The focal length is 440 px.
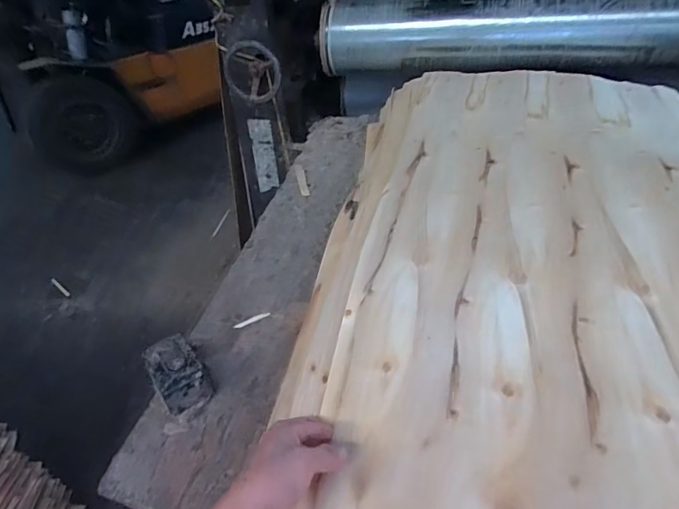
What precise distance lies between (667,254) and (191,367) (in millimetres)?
670

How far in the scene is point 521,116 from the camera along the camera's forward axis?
0.951 meters

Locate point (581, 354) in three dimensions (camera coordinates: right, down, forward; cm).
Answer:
(26.4, 11.0, 50.5)

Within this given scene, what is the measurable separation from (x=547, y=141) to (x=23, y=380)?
6.179 feet

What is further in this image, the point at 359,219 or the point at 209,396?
the point at 359,219

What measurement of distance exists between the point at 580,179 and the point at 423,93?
0.450 metres

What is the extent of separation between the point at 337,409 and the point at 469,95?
2.703 ft

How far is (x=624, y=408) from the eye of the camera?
449 mm

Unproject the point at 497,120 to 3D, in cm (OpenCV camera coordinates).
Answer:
(32.7, -28.0, 94.6)

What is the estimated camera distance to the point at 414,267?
605mm

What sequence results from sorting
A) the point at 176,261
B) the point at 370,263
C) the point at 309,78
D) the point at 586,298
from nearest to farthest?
1. the point at 586,298
2. the point at 370,263
3. the point at 309,78
4. the point at 176,261

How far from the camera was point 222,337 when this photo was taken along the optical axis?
0.769m

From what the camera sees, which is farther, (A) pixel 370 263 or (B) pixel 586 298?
(A) pixel 370 263

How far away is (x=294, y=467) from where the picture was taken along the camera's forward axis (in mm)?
355

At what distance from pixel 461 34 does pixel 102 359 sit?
1769 millimetres

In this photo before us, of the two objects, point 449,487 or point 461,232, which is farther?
point 461,232

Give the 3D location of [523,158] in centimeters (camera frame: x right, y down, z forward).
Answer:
(33.2, -17.4, 82.6)

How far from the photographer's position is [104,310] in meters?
1.960

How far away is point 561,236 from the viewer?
657 millimetres

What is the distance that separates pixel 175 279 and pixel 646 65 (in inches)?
76.55

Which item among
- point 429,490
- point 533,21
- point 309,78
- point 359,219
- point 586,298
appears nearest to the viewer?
point 429,490

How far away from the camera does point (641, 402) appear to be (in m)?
0.452

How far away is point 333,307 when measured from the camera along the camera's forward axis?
61.2 centimetres
